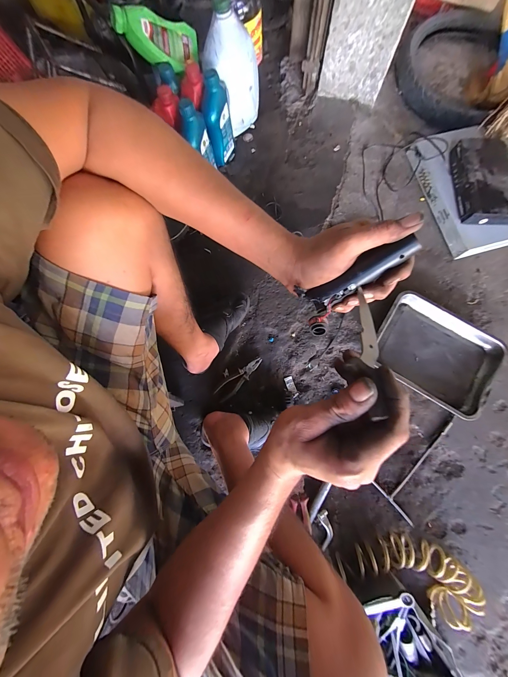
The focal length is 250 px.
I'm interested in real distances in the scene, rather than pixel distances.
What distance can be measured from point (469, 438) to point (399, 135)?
1.042 meters

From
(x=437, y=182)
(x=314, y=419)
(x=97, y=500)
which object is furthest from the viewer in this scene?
(x=437, y=182)

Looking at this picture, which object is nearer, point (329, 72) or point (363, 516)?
point (363, 516)

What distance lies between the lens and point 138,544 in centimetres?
26.1

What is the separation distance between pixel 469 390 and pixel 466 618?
0.558 meters

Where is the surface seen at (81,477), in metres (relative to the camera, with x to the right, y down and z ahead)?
(-0.168, 0.136, 0.245)

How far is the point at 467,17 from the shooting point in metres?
0.958

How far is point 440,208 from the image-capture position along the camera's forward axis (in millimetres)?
826

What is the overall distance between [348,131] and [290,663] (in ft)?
4.258

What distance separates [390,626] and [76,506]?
78.6cm

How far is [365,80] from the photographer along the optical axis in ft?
2.827

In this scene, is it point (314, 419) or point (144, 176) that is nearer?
point (314, 419)

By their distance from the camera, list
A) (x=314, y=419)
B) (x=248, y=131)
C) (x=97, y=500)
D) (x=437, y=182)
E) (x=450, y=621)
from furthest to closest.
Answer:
1. (x=248, y=131)
2. (x=437, y=182)
3. (x=450, y=621)
4. (x=97, y=500)
5. (x=314, y=419)

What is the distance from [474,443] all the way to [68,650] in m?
0.946

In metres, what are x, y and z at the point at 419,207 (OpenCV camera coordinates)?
(0.577, -0.455, 0.871)

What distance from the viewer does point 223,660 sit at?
0.294 metres

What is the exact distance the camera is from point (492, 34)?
3.168ft

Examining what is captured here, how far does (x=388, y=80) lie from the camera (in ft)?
3.111

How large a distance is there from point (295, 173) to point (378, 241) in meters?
0.801

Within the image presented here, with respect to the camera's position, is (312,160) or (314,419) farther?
(312,160)

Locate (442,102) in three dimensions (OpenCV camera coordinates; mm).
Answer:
(653, -817, 866)

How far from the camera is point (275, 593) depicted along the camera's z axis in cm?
31.2

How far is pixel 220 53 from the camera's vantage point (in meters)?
0.728
